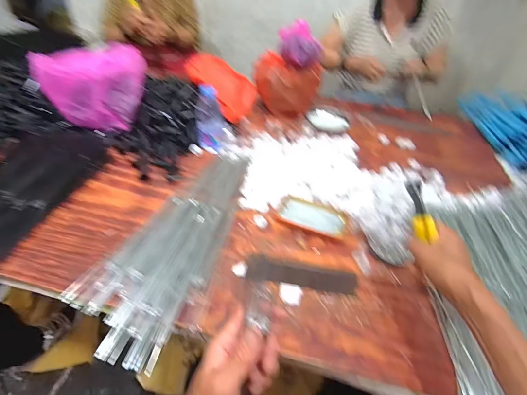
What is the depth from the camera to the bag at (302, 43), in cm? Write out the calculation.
Opposite edges: (286, 26), (309, 65)
Actual size parallel to the image plane ≈ 13.6 cm
Size in the image = √((309 - 286)² + (65 - 26)²) = 45 px
Focal length ≈ 280 px
Distance = focal length × actual size / size in the image = 280 × 13.6 / 45 = 84.6 cm
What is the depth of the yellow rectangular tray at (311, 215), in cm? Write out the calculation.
Opposite edges: (278, 206), (345, 227)
Actual size parallel to the image plane ≈ 15.0 cm
Size in the image = √((345 - 278)² + (227 - 206)²) = 70 px
Distance = focal length × actual size / size in the image = 280 × 15.0 / 70 = 60.0 cm
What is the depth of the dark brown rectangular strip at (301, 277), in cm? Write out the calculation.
Opposite edges: (246, 265), (358, 283)
Actual size parallel to the image plane ≈ 20.1 cm
Size in the image = √((358 - 246)² + (283 - 265)²) = 113 px
Distance = focal length × actual size / size in the image = 280 × 20.1 / 113 = 49.8 cm
